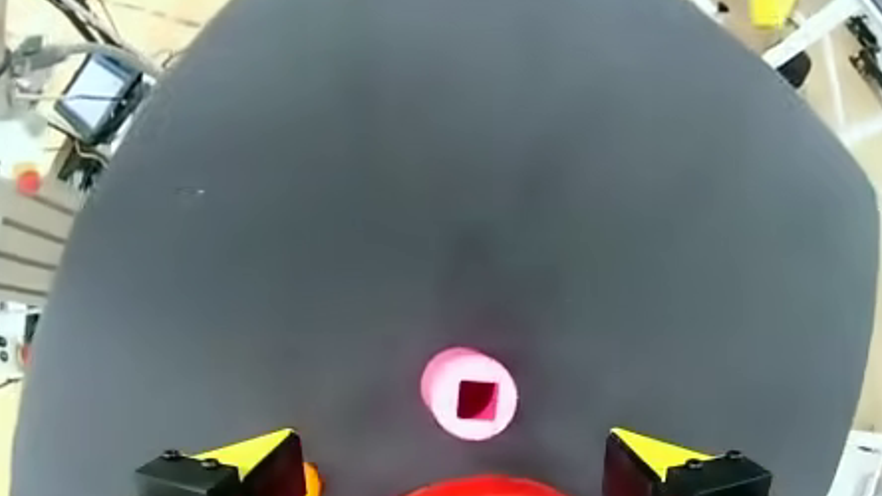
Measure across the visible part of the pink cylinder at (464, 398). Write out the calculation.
Real size ~ 3.4 cm
Endpoints: (449, 431), (486, 356)
Apparent size = sqrt((486 - 449)**2 + (431 - 356)**2) = 84 px
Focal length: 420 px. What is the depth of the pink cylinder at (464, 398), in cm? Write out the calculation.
Depth = focal length * real size / apparent size = 420 * 3.4 / 84 = 17.0 cm
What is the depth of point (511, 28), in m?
0.242
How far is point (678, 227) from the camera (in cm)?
24.3
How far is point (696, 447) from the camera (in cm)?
23.0
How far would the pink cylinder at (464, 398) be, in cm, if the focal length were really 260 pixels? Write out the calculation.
Depth = focal length * real size / apparent size = 260 * 3.4 / 84 = 10.5 cm
